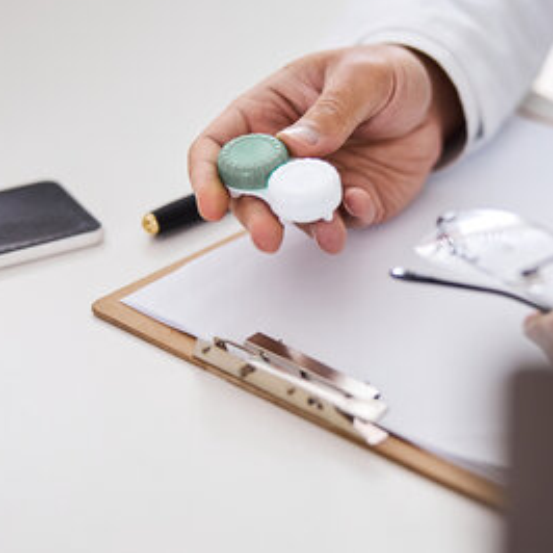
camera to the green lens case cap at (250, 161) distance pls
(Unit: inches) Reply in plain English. Looking through the camera, the green lens case cap at (250, 161) is about 25.8in away.
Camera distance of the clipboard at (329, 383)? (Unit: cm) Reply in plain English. The range from the camera to the clipboard at (329, 383) is 60.3cm.
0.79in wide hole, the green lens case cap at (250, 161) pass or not no
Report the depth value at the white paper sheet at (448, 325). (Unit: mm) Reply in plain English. The white paper sheet at (448, 325) is at a depth of 647mm.
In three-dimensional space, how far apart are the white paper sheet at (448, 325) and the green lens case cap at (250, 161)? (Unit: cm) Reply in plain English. From the white paper sheet at (448, 325) to the green lens case cap at (250, 161) it is 11.9cm.
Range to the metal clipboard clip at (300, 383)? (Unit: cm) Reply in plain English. Along the camera's viewing axis, the metal clipboard clip at (300, 383) is 60.3cm out.
